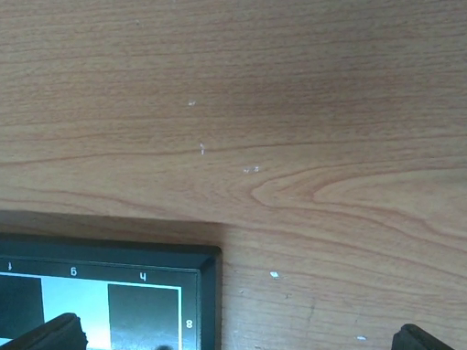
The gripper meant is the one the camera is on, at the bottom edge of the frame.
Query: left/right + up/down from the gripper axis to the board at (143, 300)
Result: 4.2 centimeters to the left and 2.8 centimeters down.
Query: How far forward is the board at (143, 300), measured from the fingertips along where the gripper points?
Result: 5.0 centimeters.
